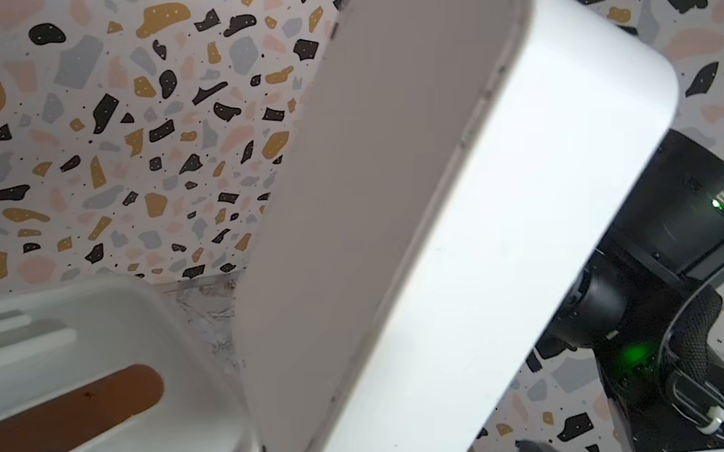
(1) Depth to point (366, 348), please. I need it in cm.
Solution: 13.5 centimeters
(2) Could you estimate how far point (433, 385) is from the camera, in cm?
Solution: 14.8 centimeters
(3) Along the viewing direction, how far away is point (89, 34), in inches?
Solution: 19.7 inches
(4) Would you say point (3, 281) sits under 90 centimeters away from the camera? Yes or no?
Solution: yes
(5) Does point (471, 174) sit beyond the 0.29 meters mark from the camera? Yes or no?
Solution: no
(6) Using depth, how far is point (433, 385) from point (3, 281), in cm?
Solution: 74.8 centimeters
